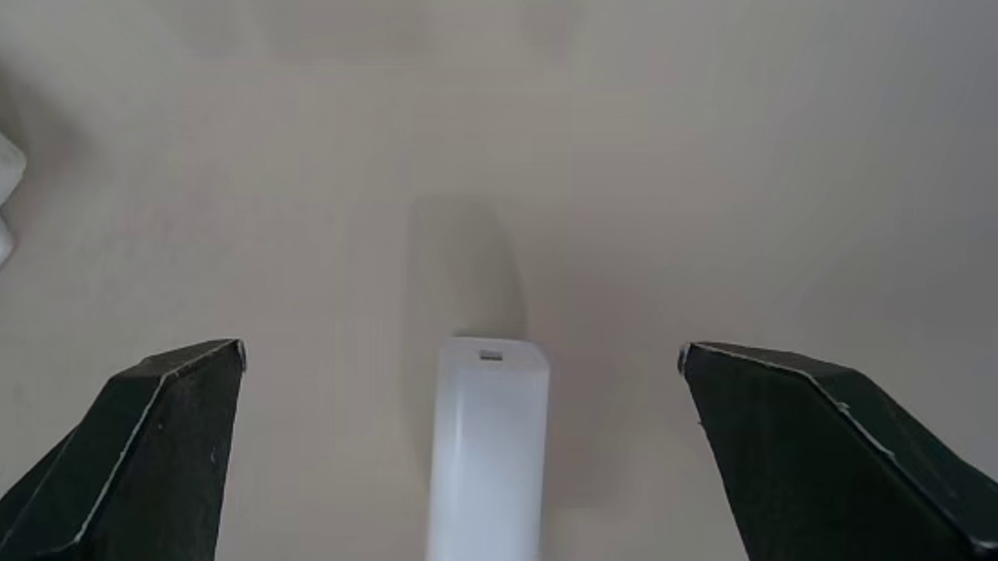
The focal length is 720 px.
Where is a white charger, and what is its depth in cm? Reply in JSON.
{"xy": [494, 381], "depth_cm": 15.3}
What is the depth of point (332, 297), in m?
0.176
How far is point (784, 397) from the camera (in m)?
0.080
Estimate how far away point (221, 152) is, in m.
0.172
